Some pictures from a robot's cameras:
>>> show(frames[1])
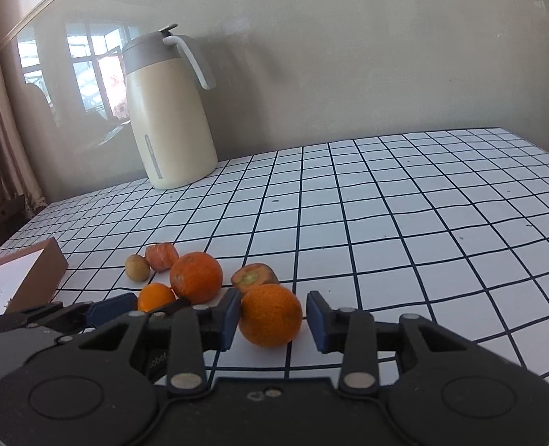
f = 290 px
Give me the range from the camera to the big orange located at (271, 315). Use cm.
Maybe 13.2 cm.
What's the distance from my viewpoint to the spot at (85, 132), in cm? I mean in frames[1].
It's about 60.5 cm away.
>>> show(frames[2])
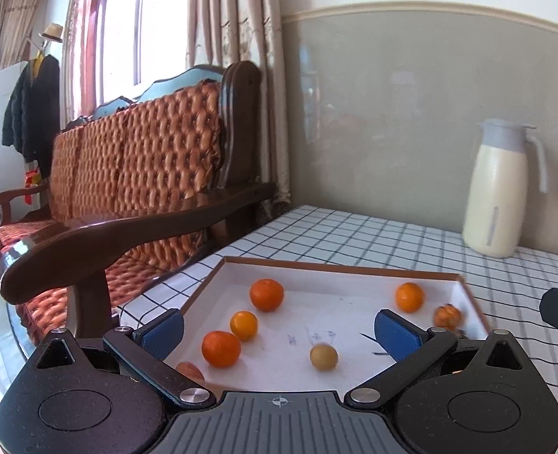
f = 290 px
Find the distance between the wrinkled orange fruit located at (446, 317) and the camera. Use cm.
It's roughly 28.8 cm from the lens.
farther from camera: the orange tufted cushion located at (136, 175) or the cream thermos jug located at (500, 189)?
The orange tufted cushion lies farther out.
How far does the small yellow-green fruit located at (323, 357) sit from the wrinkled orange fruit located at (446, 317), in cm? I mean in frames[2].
The distance is about 15.8 cm.
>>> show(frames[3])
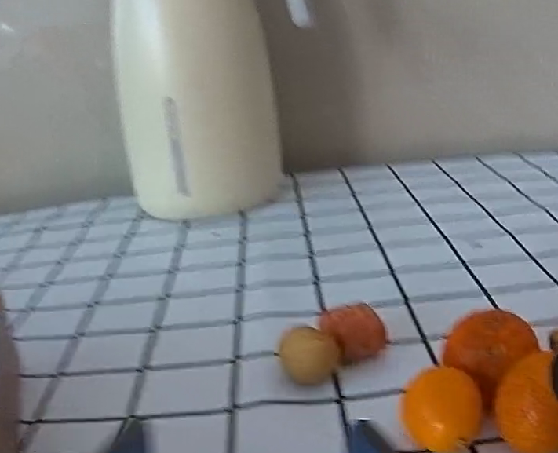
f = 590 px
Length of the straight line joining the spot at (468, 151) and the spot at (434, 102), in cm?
Around 6.7 cm.
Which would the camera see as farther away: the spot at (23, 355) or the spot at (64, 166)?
The spot at (64, 166).
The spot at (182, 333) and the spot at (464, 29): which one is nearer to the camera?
The spot at (182, 333).
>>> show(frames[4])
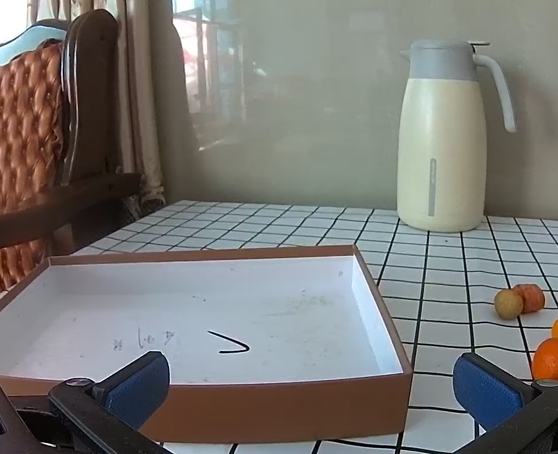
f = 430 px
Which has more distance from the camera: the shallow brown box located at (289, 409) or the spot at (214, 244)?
The spot at (214, 244) sits farther back.
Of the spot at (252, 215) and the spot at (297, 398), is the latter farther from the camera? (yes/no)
No
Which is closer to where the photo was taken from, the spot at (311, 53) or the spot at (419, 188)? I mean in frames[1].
The spot at (419, 188) is closest.
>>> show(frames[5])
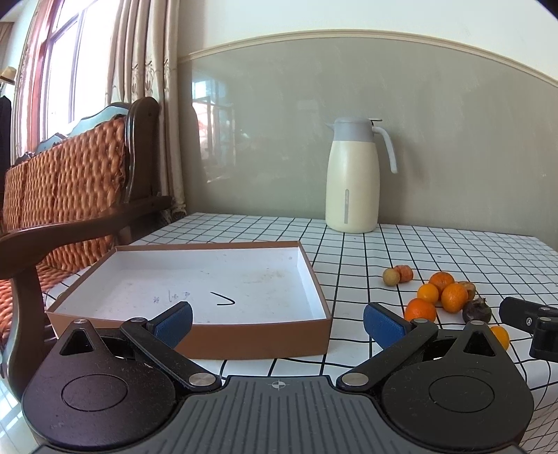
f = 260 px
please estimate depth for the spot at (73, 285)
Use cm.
I'd say 28.0 cm.
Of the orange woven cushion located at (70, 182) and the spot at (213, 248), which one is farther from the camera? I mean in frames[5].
The orange woven cushion located at (70, 182) is deeper.
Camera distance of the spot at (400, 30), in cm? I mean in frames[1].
About 43.3 cm.
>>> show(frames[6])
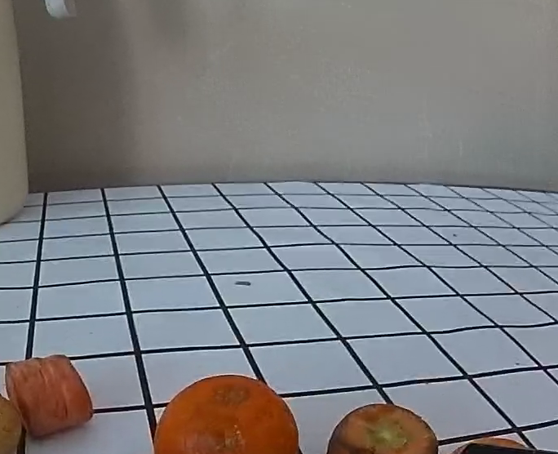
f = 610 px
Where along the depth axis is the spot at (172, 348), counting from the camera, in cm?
Somewhere near 26.3 cm.
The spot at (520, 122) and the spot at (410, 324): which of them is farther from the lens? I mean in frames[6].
My answer is the spot at (520, 122).
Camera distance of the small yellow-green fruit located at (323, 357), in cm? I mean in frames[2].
Close to 25.9 cm.
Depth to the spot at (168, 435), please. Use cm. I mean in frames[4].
About 23.9 cm from the camera.
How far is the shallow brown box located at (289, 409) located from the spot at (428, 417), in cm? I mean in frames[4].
That's roughly 9.4 cm.
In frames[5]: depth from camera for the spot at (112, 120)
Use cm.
The spot at (112, 120) sits about 67.9 cm away.
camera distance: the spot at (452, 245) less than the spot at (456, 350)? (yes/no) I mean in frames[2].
No
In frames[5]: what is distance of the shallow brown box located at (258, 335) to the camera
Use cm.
Roughly 23.2 cm.
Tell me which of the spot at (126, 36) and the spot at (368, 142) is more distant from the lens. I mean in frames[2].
The spot at (126, 36) is further away.
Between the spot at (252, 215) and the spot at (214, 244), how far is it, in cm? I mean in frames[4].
Roughly 13.5 cm.
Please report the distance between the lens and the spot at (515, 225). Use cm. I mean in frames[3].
The camera is 41.5 cm from the spot at (515, 225).
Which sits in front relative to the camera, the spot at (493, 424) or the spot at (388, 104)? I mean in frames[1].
Closer: the spot at (493, 424)
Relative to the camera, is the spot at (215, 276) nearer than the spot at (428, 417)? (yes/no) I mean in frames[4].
No
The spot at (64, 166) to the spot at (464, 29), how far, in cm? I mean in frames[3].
Looks like 45.5 cm.
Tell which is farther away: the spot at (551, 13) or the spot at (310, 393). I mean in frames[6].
The spot at (551, 13), it's more distant.
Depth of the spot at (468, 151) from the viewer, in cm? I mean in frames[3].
Depth: 62.1 cm.
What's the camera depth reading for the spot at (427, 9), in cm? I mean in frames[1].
Looks like 39.7 cm.
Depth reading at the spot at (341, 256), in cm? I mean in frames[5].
Close to 49.2 cm.
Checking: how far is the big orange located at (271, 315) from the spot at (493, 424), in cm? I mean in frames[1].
Close to 10.7 cm.
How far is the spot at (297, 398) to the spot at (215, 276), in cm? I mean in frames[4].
approx 22.2 cm
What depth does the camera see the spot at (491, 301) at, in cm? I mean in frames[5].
Approximately 29.6 cm.
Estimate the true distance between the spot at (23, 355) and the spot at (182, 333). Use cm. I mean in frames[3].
It comes to 9.5 cm.
